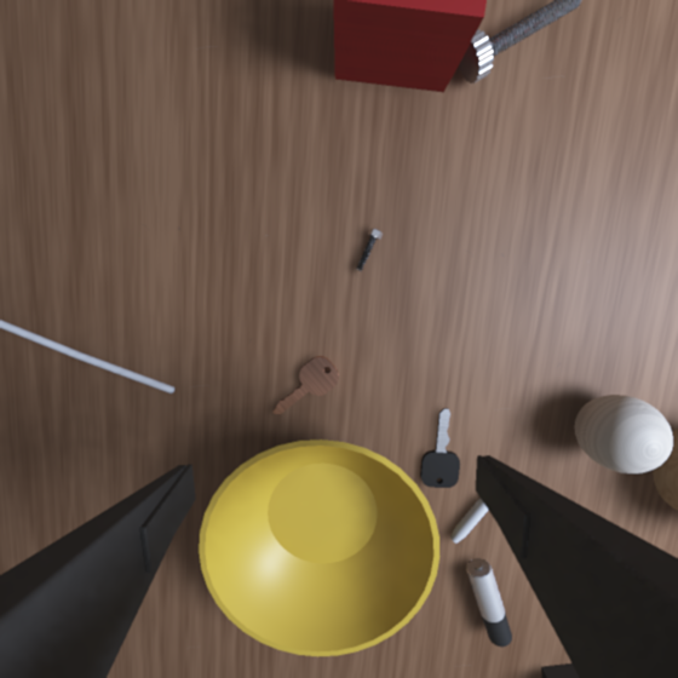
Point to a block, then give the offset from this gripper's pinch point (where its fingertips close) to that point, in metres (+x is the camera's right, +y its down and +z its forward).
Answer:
[403,40], offset (0.028, -0.174, 0.017)

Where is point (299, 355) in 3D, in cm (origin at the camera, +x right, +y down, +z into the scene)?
(-2.2, 0.9, 19.8)

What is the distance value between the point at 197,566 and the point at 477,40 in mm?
321

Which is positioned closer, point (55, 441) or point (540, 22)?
point (540, 22)

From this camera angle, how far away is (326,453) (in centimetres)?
19.3

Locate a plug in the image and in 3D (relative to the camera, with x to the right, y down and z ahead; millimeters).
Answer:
[469, 521], at (77, 108, 206)

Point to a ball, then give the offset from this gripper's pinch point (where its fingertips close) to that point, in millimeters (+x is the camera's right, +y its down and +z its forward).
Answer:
[624,434], offset (138, -5, 40)

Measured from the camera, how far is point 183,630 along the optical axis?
0.736 feet

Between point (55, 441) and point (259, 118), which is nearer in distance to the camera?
point (259, 118)

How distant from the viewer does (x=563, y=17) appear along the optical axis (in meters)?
0.172

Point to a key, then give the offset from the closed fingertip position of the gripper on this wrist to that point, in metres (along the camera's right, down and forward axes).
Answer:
(311, 381), offset (-0.014, -0.026, 0.069)

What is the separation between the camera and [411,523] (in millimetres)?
191

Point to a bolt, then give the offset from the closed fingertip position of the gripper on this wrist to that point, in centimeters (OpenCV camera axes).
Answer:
[369,246], offset (1.7, -10.0, 5.6)

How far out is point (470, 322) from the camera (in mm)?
195

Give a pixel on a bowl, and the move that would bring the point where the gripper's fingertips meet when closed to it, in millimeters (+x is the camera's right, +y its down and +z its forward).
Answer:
(319, 547), offset (-11, 76, 84)

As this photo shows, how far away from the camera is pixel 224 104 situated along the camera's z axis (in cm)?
17.9

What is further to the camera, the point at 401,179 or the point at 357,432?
the point at 357,432

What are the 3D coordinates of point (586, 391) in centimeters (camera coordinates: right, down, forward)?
(14.3, 3.0, 20.1)

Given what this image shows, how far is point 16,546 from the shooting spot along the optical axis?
216mm

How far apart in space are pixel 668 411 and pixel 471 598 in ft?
0.539

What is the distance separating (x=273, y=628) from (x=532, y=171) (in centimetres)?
28.2

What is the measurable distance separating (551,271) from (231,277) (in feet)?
0.575

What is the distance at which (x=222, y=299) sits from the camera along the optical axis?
19.3 cm
